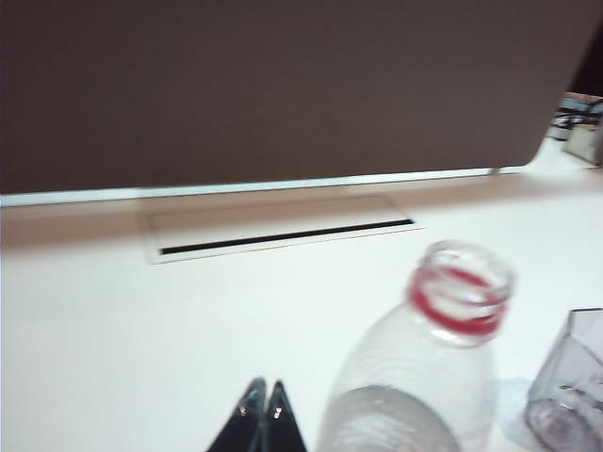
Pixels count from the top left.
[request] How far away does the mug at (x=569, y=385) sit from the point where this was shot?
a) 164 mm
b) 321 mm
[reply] b)
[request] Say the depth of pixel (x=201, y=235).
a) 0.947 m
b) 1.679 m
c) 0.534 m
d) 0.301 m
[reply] c)
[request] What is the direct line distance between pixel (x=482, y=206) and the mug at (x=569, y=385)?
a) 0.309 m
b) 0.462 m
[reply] b)
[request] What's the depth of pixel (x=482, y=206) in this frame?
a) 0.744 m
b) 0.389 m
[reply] a)
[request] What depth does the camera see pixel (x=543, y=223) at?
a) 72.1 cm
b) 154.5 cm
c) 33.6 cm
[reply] a)
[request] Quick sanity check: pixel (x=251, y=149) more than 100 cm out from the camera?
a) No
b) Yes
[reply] a)
